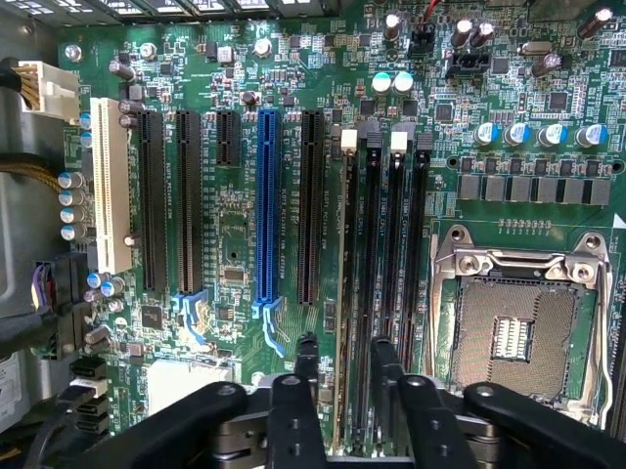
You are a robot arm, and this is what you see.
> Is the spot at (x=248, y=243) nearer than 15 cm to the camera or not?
no
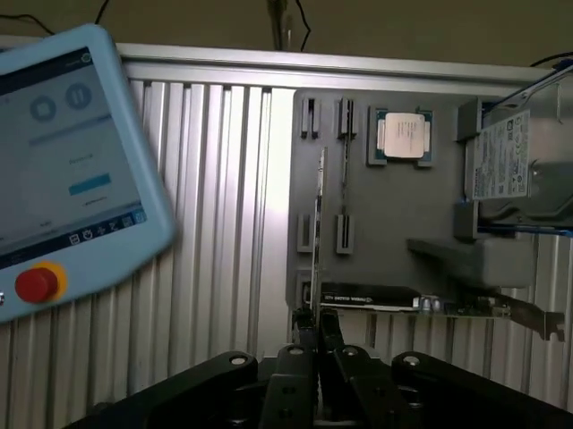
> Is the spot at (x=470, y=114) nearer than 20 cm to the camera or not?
no
